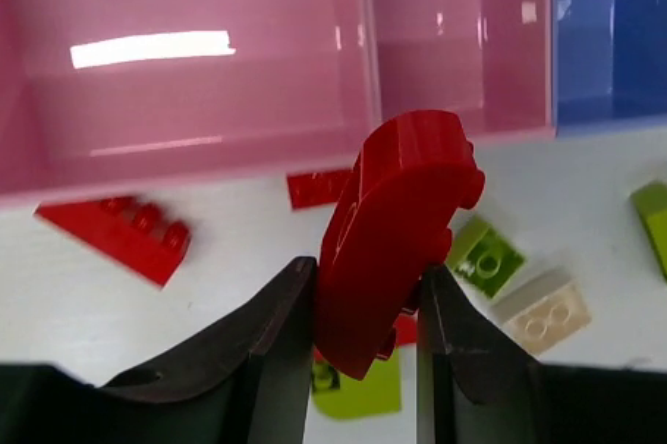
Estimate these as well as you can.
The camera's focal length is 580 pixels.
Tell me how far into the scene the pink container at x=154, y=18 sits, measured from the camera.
261 mm.
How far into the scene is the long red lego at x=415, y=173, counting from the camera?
116 mm.
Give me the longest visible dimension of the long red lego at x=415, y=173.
66 mm.
